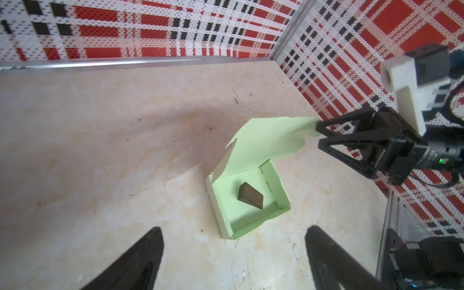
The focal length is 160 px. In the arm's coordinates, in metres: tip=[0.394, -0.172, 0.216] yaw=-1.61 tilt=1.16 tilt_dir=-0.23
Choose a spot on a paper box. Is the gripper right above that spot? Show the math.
Paper box: pixel (223, 188)
Going straight down, the gripper lands at: (179, 262)
Gap right in the picture: about 0.064 m
Gap up in the picture: about 0.119 m
Picture right, in the arm's axes = (cos(yaw), sin(yaw)) = (cos(-1.61), sin(-1.61)) = (-0.039, -0.999)
Picture up, in the arm's axes = (-sin(yaw), cos(yaw)) = (0.999, -0.039)
Move = gap right * picture right + gap up * picture up = 0.064 * (-0.039, -0.999) + 0.119 * (0.999, -0.039) = (0.116, -0.069) m
New position = tip + move = (0.394, -0.172) + (0.116, -0.069) = (0.510, -0.241) m
Distance to move = sqrt(0.116^2 + (-0.069)^2) = 0.135 m
Lined up (within 0.02 m)? 0.135 >= 0.02, so no
